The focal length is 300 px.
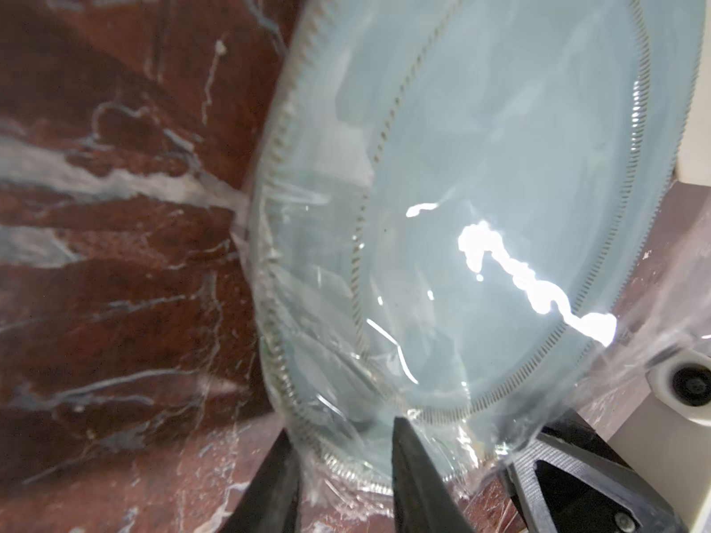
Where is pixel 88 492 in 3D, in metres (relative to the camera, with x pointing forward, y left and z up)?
(0.078, 0.072, -0.057)

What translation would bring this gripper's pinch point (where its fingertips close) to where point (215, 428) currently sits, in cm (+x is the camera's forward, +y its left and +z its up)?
(-0.3, 4.1, 0.2)

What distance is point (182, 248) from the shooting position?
7.1cm

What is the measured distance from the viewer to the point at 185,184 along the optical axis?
0.221 ft

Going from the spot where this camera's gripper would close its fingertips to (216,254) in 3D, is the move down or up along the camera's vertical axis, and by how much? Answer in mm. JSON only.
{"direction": "up", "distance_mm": 53}

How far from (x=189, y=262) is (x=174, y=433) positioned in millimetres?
50

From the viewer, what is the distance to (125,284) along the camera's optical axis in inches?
2.66

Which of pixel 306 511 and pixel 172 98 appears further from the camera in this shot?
pixel 306 511

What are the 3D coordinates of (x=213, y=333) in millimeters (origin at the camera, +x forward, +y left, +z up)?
(82, 40, -17)

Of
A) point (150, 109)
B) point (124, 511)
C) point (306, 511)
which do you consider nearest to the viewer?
point (150, 109)

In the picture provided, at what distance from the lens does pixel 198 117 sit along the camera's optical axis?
0.213ft

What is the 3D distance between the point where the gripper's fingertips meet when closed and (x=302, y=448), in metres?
0.015

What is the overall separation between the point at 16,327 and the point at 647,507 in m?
0.242

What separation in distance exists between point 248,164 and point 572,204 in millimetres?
122

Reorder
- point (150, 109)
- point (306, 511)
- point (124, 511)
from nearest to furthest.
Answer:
point (150, 109) < point (124, 511) < point (306, 511)

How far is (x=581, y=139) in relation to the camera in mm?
108

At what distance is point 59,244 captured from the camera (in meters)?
0.059

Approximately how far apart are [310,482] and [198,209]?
0.363 ft

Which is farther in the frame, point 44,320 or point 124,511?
point 124,511

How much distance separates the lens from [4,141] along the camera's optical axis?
51 millimetres

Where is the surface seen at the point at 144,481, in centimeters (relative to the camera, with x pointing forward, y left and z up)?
(8.6, 6.2, -5.9)

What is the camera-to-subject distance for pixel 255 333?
90mm

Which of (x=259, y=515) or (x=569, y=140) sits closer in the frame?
(x=259, y=515)

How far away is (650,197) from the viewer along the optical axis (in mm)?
147

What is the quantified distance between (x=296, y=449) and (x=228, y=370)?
0.095 ft

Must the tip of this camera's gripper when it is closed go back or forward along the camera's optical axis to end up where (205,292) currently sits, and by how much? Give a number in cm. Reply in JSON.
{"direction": "back", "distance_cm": 1.8}

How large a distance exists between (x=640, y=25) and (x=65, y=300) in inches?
7.01
